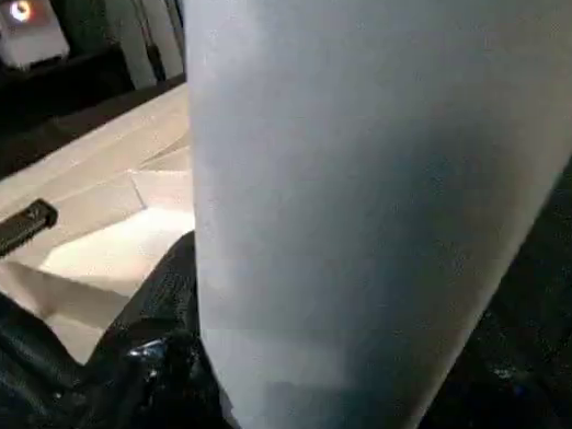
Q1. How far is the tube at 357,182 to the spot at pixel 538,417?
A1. around 1.8 inches

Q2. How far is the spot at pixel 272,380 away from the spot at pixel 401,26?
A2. around 2.0 inches

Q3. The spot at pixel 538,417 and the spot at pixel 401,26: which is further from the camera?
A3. the spot at pixel 538,417

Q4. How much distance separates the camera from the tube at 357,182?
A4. around 1.8 inches

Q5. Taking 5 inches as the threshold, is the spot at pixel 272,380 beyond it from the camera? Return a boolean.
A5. false

